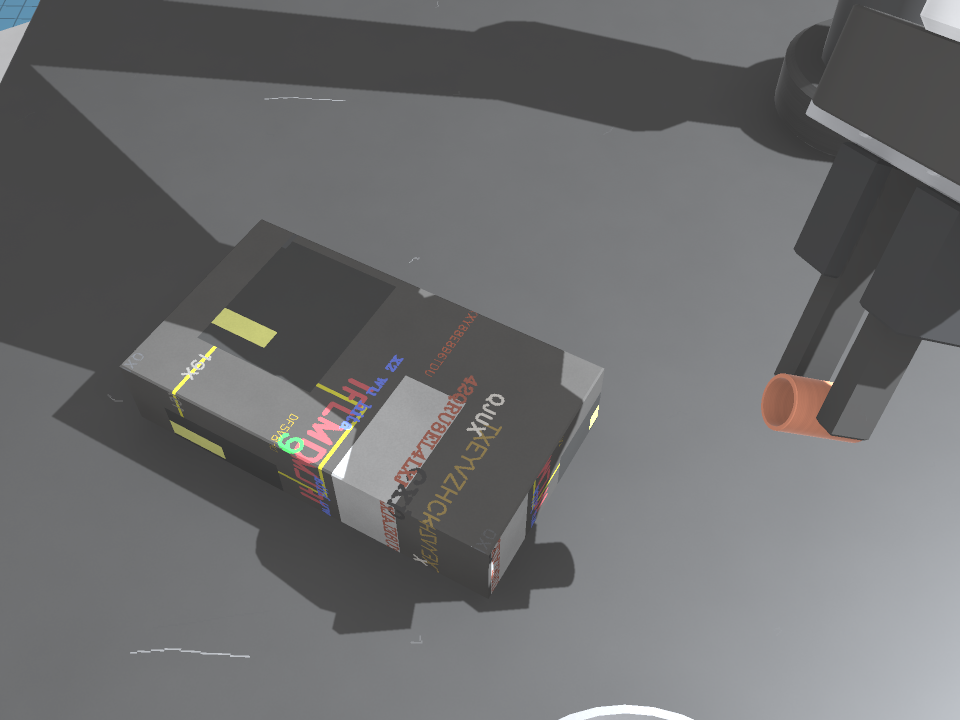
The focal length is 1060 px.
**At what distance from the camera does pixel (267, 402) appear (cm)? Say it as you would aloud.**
forty-three centimetres

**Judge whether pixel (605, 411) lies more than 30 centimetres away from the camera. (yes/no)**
yes

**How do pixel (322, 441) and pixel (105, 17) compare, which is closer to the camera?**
pixel (322, 441)

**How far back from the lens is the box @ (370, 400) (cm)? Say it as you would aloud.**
forty-three centimetres

